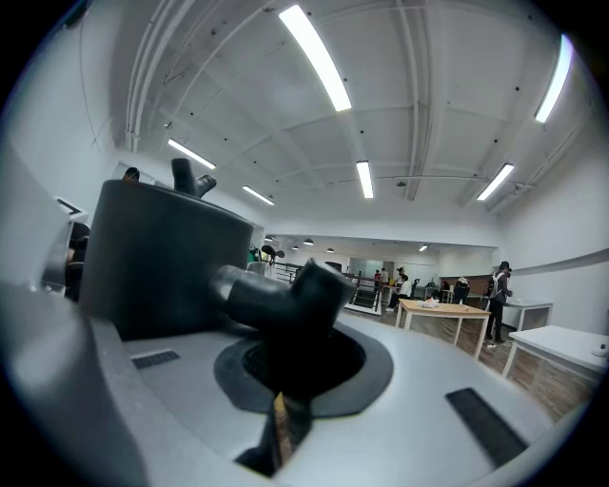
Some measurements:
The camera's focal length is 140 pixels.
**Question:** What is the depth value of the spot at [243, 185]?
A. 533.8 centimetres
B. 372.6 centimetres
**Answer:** A

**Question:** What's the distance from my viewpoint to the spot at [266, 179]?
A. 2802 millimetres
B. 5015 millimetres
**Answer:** B

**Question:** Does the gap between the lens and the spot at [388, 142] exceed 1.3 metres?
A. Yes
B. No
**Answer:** A

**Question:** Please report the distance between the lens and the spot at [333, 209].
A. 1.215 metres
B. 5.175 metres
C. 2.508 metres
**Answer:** B

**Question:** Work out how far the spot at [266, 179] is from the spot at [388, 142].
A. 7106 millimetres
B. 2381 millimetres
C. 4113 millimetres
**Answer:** C

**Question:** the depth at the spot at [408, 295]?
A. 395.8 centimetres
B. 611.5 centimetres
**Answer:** A

